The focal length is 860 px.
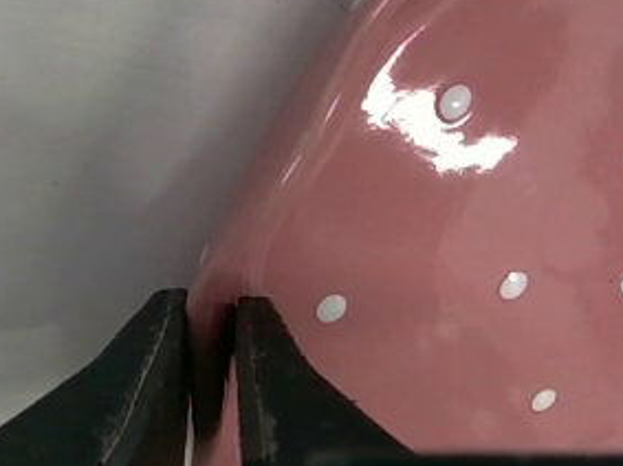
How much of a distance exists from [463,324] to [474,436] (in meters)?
0.031

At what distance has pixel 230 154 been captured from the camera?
142 millimetres

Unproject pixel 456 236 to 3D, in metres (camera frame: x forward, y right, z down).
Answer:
(0.162, 0.027, 0.001)

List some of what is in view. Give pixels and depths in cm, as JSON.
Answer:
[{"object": "pink plate", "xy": [610, 198], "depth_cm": 17.4}]

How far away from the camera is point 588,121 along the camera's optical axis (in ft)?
0.531

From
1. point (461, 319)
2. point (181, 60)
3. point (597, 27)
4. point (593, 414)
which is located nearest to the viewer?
point (181, 60)

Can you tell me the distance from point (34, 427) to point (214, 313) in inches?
2.31

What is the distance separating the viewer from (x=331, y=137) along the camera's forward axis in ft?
0.460

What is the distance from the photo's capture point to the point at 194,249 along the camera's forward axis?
5.85 inches

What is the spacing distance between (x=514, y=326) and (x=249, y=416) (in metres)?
0.098

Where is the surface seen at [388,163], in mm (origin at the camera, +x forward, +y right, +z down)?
(148, 13, -12)

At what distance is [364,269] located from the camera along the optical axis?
15.7cm

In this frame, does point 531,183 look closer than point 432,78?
No

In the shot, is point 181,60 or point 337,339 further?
point 337,339

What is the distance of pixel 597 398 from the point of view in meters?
0.203

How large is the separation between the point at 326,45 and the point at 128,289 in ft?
0.175

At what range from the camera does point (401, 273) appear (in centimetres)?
16.1

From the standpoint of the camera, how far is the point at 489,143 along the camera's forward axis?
0.508ft
